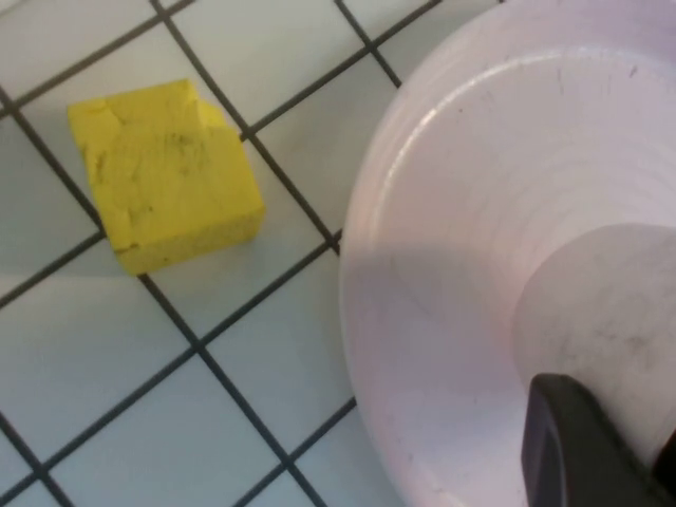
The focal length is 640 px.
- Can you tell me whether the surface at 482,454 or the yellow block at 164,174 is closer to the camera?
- That would be the yellow block at 164,174.
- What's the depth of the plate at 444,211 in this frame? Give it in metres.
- Its depth is about 0.193 m.
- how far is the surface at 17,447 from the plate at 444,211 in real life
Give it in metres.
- About 0.132 m.
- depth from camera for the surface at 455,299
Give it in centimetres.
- I'd say 18.9 cm.
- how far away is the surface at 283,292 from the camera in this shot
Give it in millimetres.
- Around 185 mm.
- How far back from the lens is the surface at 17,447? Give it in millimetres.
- Maybe 164 mm.
